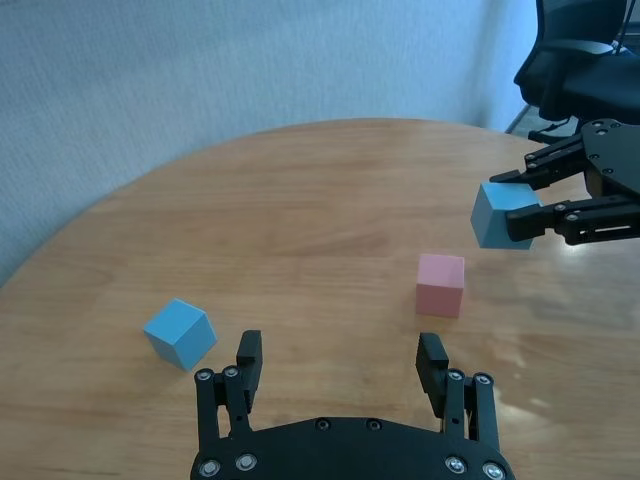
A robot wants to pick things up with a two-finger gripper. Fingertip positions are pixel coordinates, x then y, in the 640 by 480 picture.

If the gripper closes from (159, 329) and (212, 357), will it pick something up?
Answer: Yes

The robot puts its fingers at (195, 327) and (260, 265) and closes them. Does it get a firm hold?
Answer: No

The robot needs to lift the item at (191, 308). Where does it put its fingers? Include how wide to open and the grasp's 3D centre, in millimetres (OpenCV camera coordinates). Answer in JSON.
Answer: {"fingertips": [[143, 369], [226, 321]], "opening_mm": 62, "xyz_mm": [-88, 69, 269]}

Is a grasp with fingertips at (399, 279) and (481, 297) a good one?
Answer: Yes

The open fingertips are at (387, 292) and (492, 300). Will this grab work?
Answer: Yes

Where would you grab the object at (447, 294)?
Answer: [[401, 289], [477, 298]]

